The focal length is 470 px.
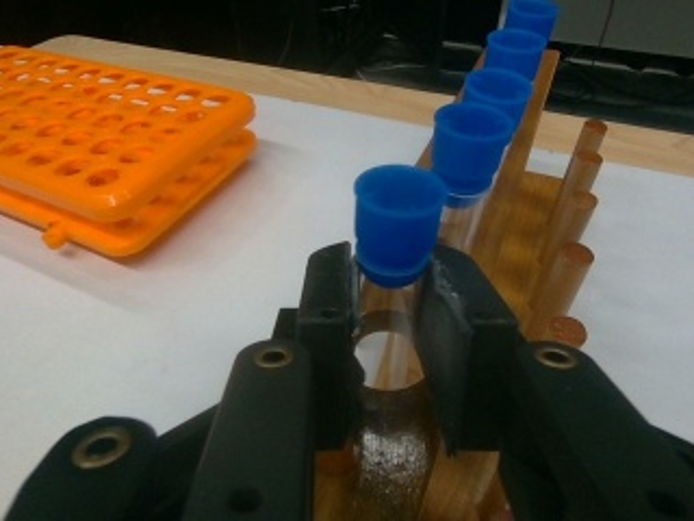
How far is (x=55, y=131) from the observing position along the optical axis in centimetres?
27.2

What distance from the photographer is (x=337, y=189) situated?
0.296m

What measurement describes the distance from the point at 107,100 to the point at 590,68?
2.004m

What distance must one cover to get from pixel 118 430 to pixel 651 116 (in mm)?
1913

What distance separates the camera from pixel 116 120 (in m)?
0.277

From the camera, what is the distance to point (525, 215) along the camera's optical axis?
248 millimetres

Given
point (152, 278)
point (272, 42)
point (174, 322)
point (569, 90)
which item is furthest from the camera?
point (569, 90)

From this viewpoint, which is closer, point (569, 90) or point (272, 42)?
point (272, 42)

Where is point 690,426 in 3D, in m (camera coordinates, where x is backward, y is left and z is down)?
(-0.179, -0.130, 0.063)

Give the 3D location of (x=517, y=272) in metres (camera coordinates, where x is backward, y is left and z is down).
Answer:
(-0.220, -0.079, 0.006)

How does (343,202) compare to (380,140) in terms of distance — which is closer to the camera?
(343,202)

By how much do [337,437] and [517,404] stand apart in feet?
0.102

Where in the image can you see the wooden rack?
(551,218)

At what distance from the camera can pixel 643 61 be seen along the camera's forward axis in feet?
5.828

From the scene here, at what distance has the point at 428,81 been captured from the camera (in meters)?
1.855

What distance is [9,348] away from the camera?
0.215 meters

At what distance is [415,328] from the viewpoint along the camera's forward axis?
8.9 cm

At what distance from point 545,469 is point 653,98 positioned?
2.003 metres
